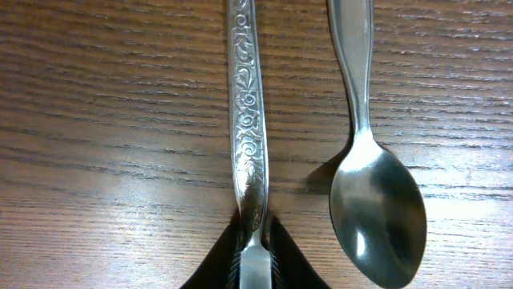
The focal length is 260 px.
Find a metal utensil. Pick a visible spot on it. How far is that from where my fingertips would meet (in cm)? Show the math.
Where the fingertips would meet: at (254, 237), depth: about 9.5 cm
Metal utensil: at (246, 95), depth: about 7.2 cm
Ahead = object depth - fingertip depth = 7.2 - 9.5 = -2.3 cm
Right of the fingertips: about -0.2 cm
Down from the fingertips: about -4.8 cm
Total distance = sqrt(ahead^2 + right^2 + down^2) = sqrt((-2.3)^2 + (-0.2)^2 + (-4.8)^2) = 5.3 cm
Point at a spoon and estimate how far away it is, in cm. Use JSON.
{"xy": [377, 204], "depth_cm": 8.0}
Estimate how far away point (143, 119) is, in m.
0.08
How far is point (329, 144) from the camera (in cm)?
7.9
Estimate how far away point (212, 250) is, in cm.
7.2
